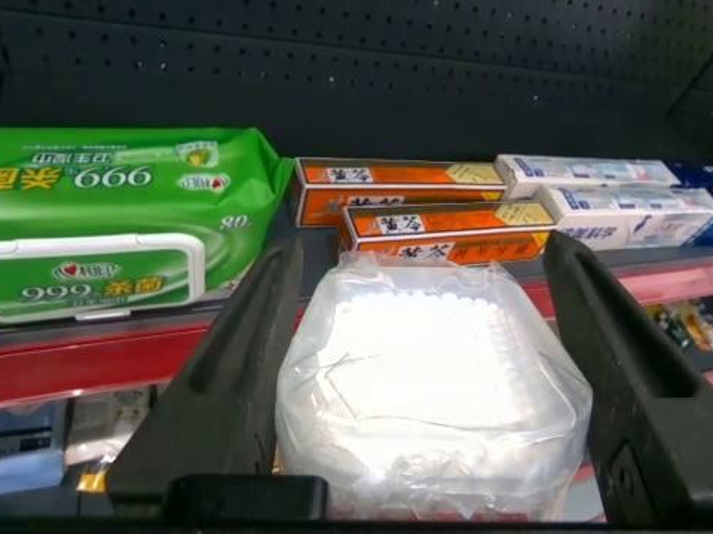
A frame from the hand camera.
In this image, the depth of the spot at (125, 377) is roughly 12.7 in.
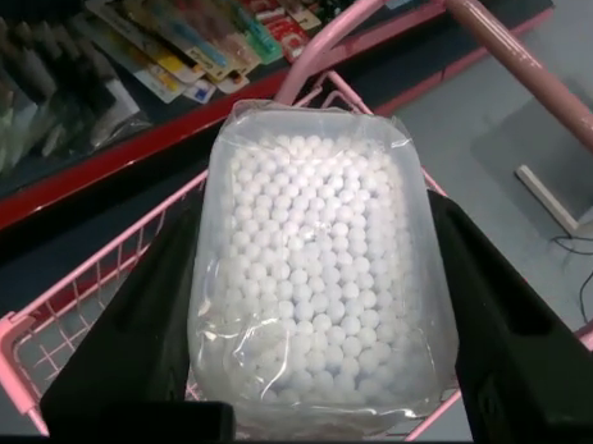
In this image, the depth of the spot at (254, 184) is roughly 4.4 in.
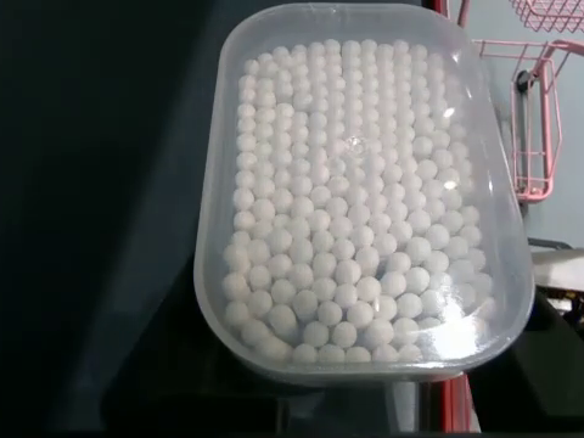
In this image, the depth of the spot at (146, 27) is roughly 9.8 in.
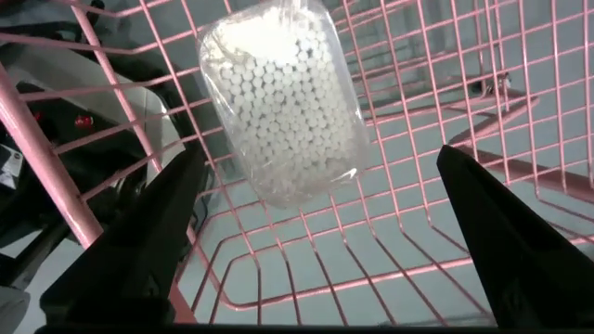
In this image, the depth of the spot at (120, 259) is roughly 2.8 in.
